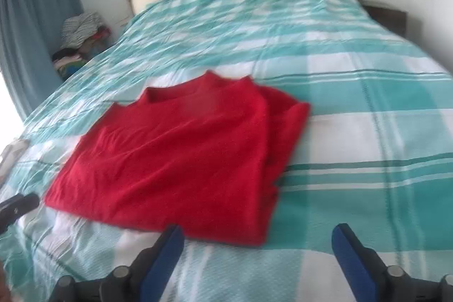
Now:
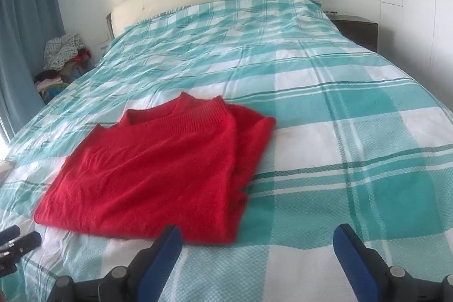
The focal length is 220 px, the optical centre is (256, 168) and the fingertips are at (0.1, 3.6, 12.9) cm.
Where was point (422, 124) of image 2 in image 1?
out of view
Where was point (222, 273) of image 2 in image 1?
[249, 278]
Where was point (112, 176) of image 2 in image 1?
[128, 159]
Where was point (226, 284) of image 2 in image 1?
[254, 292]
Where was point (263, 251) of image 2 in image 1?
[297, 256]
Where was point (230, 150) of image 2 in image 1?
[262, 136]
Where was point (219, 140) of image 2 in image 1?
[249, 124]
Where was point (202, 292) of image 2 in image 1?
[225, 299]
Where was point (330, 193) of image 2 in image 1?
[368, 193]
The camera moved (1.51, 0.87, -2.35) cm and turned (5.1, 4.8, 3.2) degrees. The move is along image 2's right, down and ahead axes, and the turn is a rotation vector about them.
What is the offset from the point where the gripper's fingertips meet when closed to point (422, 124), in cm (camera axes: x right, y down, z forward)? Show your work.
Match in image 1: out of view, so can't triangulate
Depth ≈ 22.3 cm
Right of the camera ≈ 21.6 cm
Down from the camera ≈ -5.7 cm
From the fingertips = (right, down, depth) − fingertips = (21.6, -5.7, 22.3) − (0.1, 3.6, 12.9) = (21.5, -9.3, 9.4) cm
Would closing now pinch that exact spot? no
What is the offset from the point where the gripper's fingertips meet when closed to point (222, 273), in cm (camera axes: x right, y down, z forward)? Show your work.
Match in image 1: (249, 278)
Lens distortion: large, but it has little effect on this depth
Corrected for the turn = (249, 278) rotated by (-5.1, -4.8, -3.2) degrees = (237, 305)
Disparity in y = 305 − 273 = 32 px
Pixels from centre = 305 − 168 = 137 px
Depth = (focal length × move down − pixels from centre × move ahead) ÷ disparity = (220 × 0.87 − 137 × (-2.35)) ÷ 32 = (191.4 − (-321.95)) ÷ 32 = 513.35 ÷ 32 = 16.0 cm
Right of the camera ≈ -2.7 cm
Down from the camera ≈ 8.4 cm
From the fingertips = (right, down, depth) − fingertips = (-2.7, 8.4, 16.0) − (0.1, 3.6, 12.9) = (-2.8, 4.8, 3.1) cm
Would closing now pinch that exact spot? no
